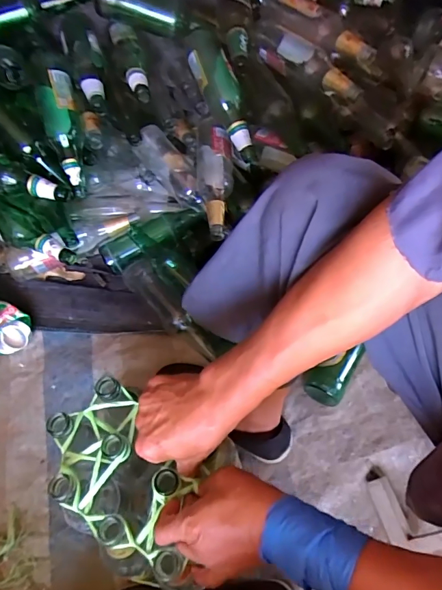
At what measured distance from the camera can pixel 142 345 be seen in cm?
77.8

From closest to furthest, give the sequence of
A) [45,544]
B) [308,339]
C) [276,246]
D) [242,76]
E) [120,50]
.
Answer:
[308,339] < [276,246] < [45,544] < [242,76] < [120,50]

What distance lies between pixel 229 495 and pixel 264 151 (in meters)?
0.626

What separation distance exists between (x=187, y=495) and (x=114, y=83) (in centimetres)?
77.4

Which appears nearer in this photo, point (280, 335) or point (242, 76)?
point (280, 335)

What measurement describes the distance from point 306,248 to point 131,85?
558 mm

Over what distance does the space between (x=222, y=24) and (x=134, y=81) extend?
0.189m

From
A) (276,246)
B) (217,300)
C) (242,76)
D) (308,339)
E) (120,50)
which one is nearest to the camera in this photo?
(308,339)

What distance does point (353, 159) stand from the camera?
35.9cm

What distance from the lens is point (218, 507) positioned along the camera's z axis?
0.357 meters

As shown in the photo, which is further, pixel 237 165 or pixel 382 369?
pixel 237 165

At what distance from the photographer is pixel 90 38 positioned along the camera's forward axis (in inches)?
29.78

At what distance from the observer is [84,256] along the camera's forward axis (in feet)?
2.730

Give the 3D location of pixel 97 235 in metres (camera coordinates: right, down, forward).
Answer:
(-0.241, -0.117, 0.803)

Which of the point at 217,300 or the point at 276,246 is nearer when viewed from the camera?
the point at 276,246

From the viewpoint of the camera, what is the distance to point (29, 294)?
2.701 feet

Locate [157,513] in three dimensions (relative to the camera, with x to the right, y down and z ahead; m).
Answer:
(-0.064, 0.222, 0.418)

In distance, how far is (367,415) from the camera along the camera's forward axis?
0.717 meters

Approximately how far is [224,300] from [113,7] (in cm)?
62.7

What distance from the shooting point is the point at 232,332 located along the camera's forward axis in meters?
0.523

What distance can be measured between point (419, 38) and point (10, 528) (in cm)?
109.3

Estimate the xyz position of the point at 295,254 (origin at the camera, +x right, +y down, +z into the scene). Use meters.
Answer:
(0.065, -0.035, 0.358)

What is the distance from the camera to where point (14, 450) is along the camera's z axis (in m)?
0.686
